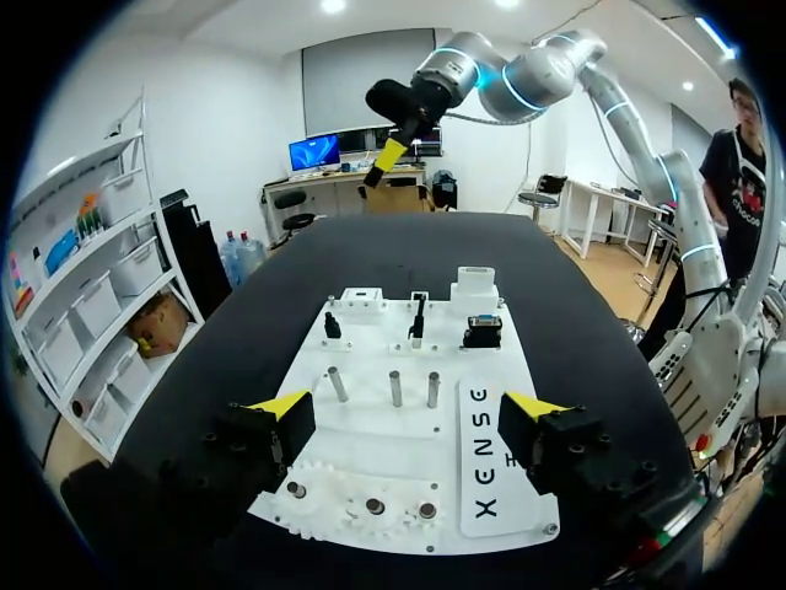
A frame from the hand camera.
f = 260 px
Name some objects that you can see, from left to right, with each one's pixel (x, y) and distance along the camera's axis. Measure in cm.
white desk: [274, 230], 256.0 cm
black stool: [291, 225], 192.8 cm
computer monitor: [323, 150], 251.4 cm
metal peg: [394, 376], 20.1 cm
white assembly board: [405, 454], 17.8 cm
metal peg: [434, 381], 19.5 cm
white desk: [581, 250], 210.3 cm

